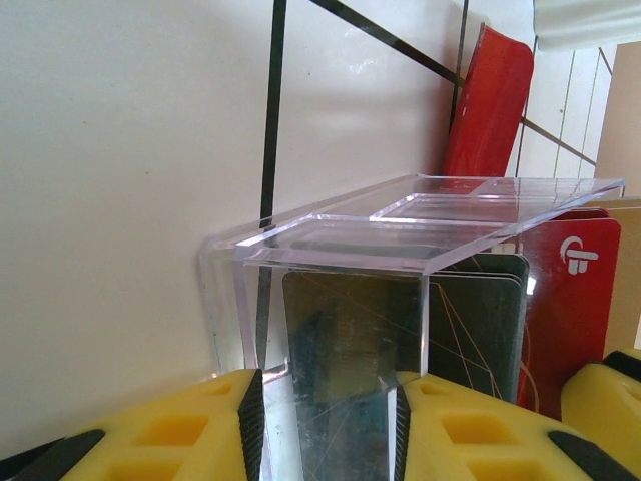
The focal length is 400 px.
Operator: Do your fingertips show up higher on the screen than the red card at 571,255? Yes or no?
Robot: No.
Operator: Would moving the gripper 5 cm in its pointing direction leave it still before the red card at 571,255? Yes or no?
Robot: No.
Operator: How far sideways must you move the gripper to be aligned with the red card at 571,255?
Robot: 6.4 cm right.
